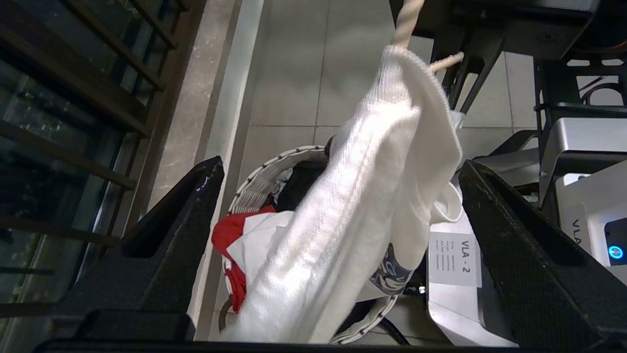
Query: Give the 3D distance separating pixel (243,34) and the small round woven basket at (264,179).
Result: About 62.8 centimetres.
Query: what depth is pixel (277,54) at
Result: About 117.5 centimetres.
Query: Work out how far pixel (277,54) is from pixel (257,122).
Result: About 28.5 centimetres.
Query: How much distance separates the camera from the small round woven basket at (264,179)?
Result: About 68.4 centimetres.
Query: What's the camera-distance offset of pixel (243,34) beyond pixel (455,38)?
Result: About 86.6 centimetres.
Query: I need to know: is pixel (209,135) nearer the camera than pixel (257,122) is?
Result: Yep.
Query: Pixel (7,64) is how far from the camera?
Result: About 49.7 centimetres.
